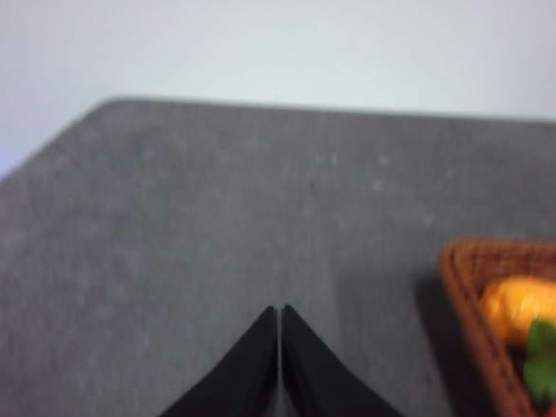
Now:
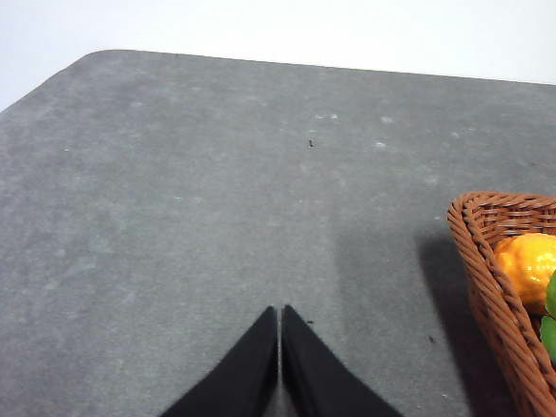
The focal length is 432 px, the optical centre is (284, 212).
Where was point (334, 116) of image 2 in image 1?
[334, 159]
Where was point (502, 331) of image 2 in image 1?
[486, 374]
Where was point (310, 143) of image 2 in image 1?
[311, 186]
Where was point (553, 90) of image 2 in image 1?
[545, 126]
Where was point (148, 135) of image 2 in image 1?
[159, 181]
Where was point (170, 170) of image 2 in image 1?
[180, 216]
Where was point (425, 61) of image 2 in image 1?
[420, 102]
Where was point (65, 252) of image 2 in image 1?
[84, 297]
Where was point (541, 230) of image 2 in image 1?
[527, 271]
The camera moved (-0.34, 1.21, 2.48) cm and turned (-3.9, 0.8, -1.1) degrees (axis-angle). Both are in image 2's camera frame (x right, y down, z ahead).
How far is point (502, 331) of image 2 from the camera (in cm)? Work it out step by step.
Same point in image 1: (486, 374)
Lens distortion: small
With the camera's turn undone = (486, 374) rotated by (3.9, -0.8, 1.1) degrees = (471, 344)
Disparity in x = 471 - 502 = -31 px
Pixels from centre = 471 - 284 = 187 px
Depth = (focal length * move right - pixels from centre * move ahead) / disparity = (432 * (-0.34) - 187 * 2.48) / (-31) = (-146.88 - 463.76) / (-31) = -610.64 / (-31) = 19.7 cm
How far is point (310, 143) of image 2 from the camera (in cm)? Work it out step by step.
Same point in image 1: (311, 186)
Lens distortion: small
With the camera's turn undone = (311, 186) rotated by (3.9, -0.8, 1.1) degrees = (306, 157)
Disparity in y = 157 - 143 = 14 px
Pixels from centre = 157 - 212 = -55 px
Depth = (focal length * move down - pixels from centre * move ahead) / disparity = (432 * 1.21 - (-55) * 2.48) / 14 = (522.72 - (-136.4)) / 14 = 659.12 / 14 = 47.1 cm
